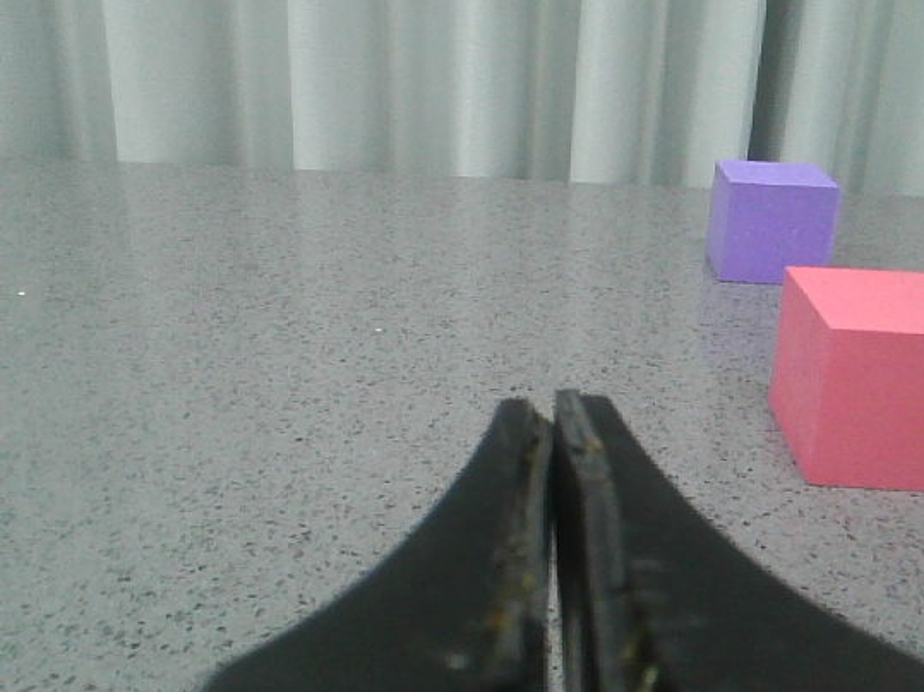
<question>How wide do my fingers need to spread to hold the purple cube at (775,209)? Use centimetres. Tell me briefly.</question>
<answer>Maybe 7.0 centimetres.</answer>
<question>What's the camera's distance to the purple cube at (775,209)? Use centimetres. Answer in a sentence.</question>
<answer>The camera is 47.4 centimetres from the purple cube at (775,209).</answer>
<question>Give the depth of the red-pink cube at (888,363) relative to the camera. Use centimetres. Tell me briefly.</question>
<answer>Close to 28.1 centimetres.</answer>
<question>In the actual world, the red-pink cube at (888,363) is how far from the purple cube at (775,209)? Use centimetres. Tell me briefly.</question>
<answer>About 20.4 centimetres apart.</answer>
